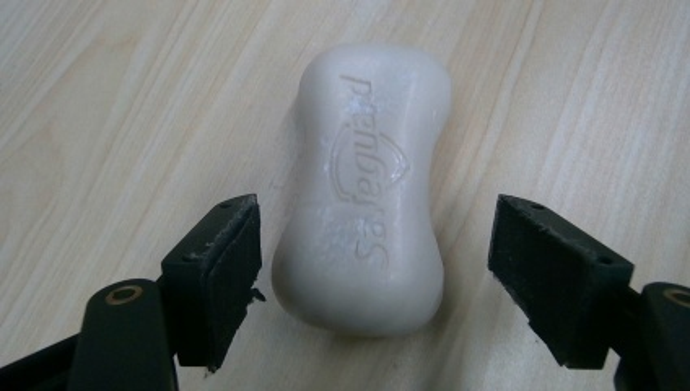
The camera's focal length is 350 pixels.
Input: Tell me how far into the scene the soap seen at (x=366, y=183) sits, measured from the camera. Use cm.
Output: 10.0 centimeters
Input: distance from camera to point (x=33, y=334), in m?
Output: 0.133 meters
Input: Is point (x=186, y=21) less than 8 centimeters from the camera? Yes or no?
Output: no
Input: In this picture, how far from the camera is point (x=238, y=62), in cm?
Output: 14.9 centimeters
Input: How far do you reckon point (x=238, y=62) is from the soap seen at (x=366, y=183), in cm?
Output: 8.8 centimeters
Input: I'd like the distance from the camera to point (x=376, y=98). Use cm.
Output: 10.6 centimeters
